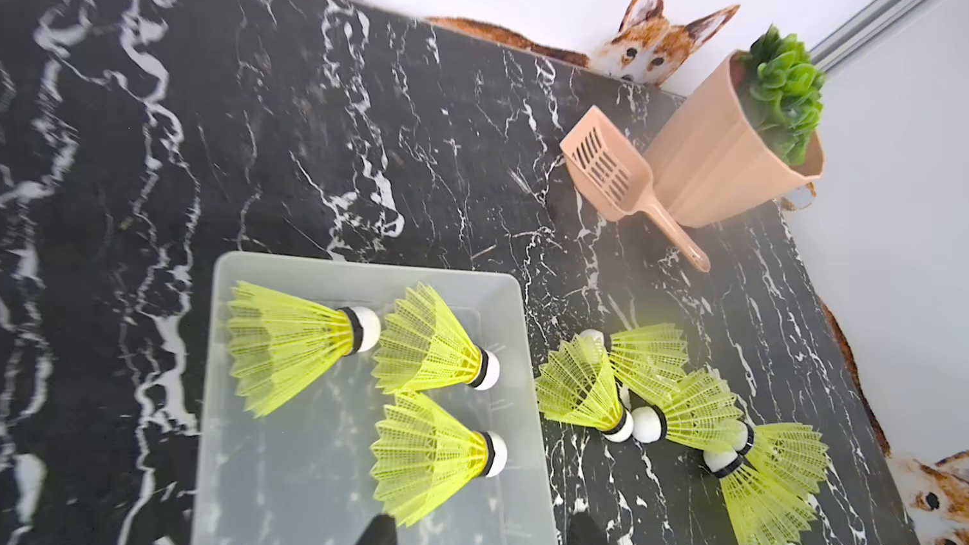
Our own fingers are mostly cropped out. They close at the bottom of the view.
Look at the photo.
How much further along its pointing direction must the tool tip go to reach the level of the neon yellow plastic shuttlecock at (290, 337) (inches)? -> 4.6
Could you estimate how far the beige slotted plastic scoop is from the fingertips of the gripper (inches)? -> 16.5
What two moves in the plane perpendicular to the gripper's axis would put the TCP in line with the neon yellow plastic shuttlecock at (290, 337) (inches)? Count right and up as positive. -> [-3.7, -1.0]
